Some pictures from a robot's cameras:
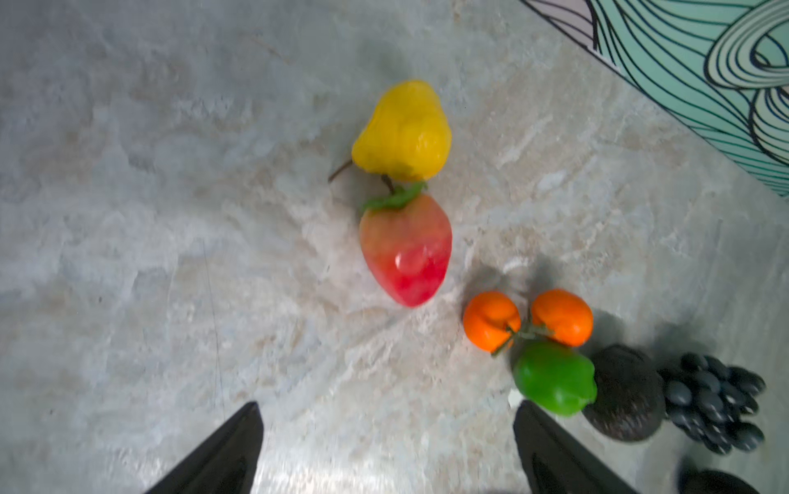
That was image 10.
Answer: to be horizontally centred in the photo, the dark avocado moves left.
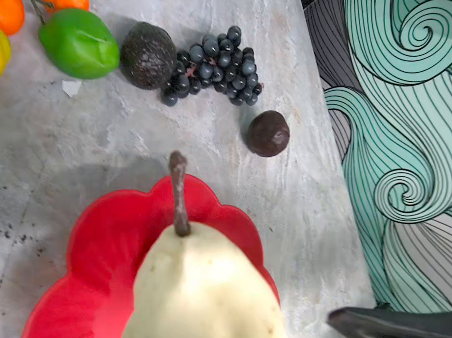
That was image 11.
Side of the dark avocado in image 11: left.
